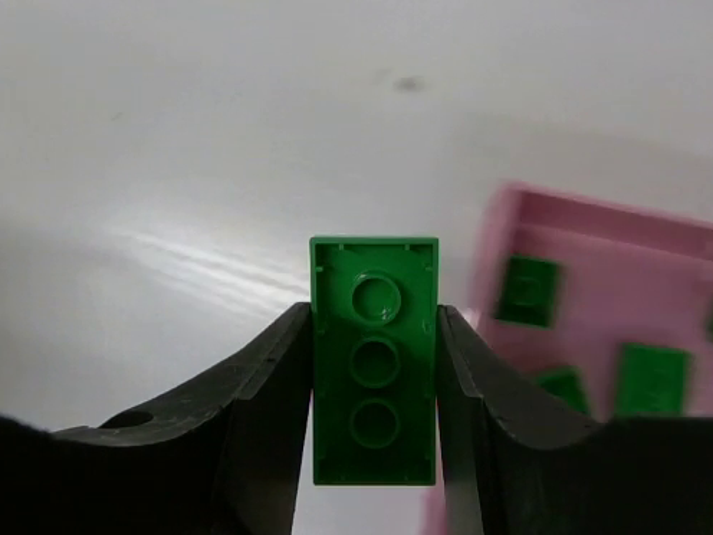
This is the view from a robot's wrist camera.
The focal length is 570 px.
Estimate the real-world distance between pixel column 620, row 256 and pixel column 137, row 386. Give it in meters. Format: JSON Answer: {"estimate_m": 0.250}
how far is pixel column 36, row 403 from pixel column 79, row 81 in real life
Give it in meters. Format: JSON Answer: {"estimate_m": 0.169}
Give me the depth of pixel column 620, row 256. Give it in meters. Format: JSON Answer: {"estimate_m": 0.268}
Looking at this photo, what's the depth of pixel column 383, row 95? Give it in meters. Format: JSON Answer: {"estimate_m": 0.287}
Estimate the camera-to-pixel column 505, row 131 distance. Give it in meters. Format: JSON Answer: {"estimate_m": 0.279}
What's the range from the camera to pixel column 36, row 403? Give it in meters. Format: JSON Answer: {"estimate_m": 0.300}
